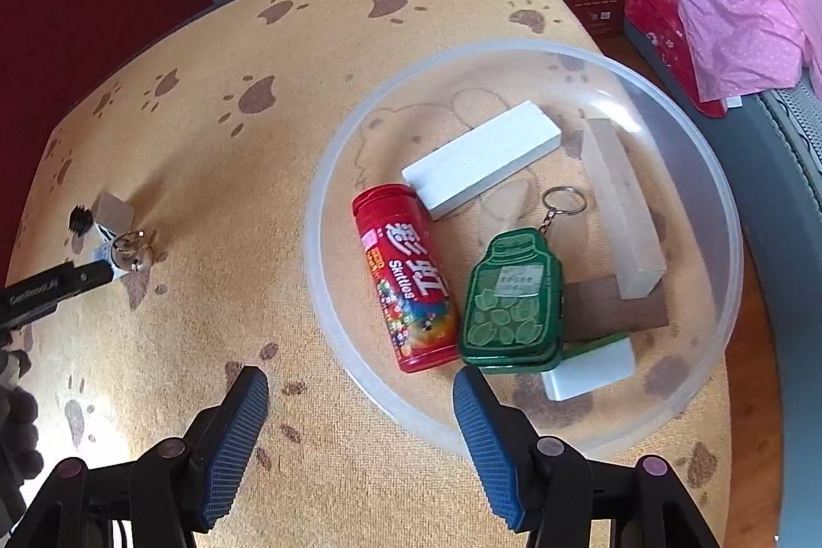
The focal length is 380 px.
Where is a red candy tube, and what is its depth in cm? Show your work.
Position in the image: (389, 214)
Endpoints: (375, 285), (438, 266)
Span in pixels = sqrt((438 - 375)^2 + (285 - 266)^2) = 66 px
True span: about 3.0 cm
Depth = focal length * true span / span in pixels = 380 * 3.0 / 66 = 17.3 cm
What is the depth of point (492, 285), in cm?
15.8
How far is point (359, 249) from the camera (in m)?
0.21
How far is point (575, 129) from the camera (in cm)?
19.2
